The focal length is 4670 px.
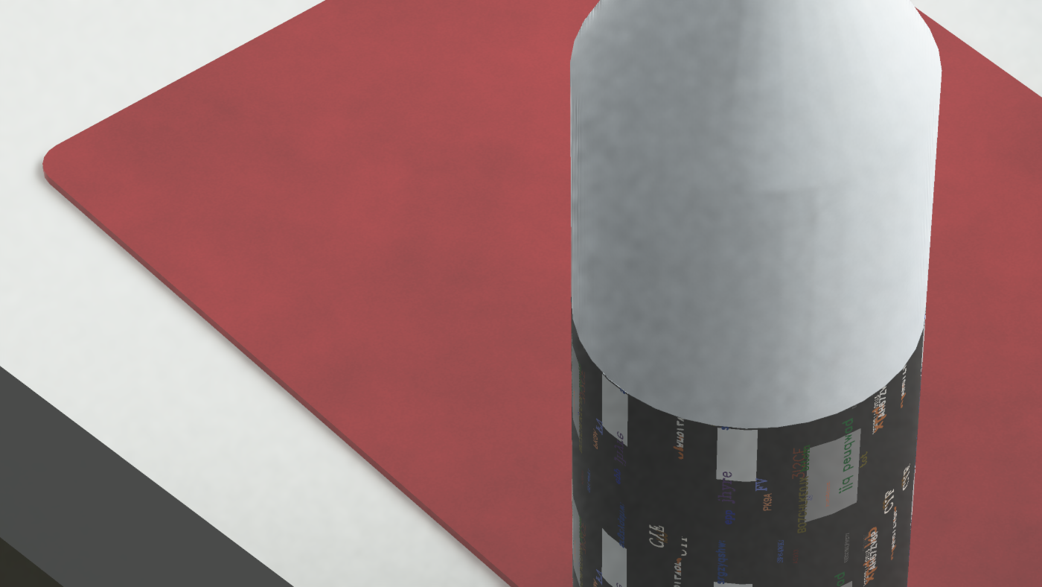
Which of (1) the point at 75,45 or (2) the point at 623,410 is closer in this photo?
(2) the point at 623,410

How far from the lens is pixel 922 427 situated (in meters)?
1.345

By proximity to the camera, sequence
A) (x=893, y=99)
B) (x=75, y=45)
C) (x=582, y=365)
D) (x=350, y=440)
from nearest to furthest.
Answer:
(x=893, y=99)
(x=582, y=365)
(x=350, y=440)
(x=75, y=45)

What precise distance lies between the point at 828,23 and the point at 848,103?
0.020 metres

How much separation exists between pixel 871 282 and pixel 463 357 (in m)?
0.280

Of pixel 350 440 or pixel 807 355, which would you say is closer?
pixel 807 355

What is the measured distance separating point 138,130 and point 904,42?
1.345 feet

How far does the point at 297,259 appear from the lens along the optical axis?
139.9 cm

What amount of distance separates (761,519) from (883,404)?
42mm

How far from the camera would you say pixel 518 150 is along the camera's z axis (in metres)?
1.433

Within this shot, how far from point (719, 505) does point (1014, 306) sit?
257 mm

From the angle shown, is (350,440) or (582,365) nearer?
(582,365)

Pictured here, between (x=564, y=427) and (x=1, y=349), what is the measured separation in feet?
0.558

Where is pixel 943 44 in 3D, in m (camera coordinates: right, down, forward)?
(0.133, -0.078, 1.467)

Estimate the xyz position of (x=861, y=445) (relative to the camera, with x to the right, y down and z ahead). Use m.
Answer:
(0.084, 0.037, 1.146)

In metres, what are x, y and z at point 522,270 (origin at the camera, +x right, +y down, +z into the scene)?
(0.001, -0.007, 1.395)

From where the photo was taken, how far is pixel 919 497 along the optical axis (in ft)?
4.349

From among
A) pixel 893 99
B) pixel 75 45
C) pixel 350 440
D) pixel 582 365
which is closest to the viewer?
pixel 893 99

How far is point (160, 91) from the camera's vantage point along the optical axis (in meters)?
1.455

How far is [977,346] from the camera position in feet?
4.493

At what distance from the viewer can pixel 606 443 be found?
1.158 meters

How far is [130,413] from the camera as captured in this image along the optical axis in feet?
4.454

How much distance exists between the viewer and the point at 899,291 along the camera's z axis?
1.121 m
